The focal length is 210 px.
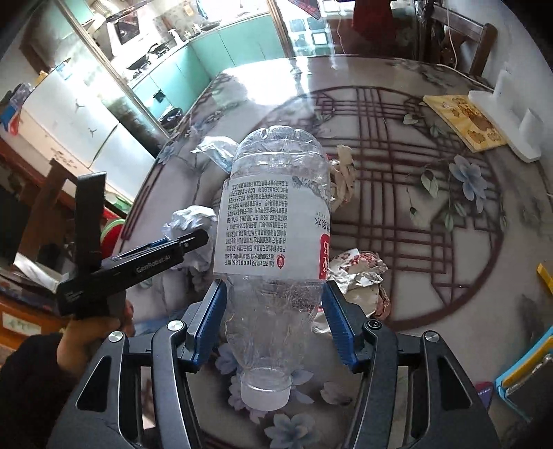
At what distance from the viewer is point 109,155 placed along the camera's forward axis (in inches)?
49.14

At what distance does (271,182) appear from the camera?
0.346 ft

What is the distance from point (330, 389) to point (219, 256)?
0.586 ft

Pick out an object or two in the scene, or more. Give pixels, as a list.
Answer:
- wooden chair (459, 38)
- clear plastic bottle (277, 221)
- yellow board (463, 120)

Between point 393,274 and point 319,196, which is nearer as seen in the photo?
point 319,196

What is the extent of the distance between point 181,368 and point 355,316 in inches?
2.97

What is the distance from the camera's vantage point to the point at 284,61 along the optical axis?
1.553 ft

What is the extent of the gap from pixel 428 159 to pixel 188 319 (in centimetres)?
32.7

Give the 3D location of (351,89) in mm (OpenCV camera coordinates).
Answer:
(157, -274, 338)

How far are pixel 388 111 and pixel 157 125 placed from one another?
1811mm

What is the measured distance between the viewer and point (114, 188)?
53.59 inches

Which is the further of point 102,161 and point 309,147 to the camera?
point 102,161

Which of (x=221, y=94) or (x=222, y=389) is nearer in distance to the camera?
(x=222, y=389)

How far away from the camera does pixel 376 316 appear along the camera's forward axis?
0.571ft

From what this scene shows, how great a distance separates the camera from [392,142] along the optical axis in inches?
10.20

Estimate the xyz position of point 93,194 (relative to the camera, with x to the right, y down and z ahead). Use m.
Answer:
(-0.143, -0.025, 0.123)

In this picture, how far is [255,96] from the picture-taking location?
413 millimetres

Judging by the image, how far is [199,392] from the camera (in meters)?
0.189
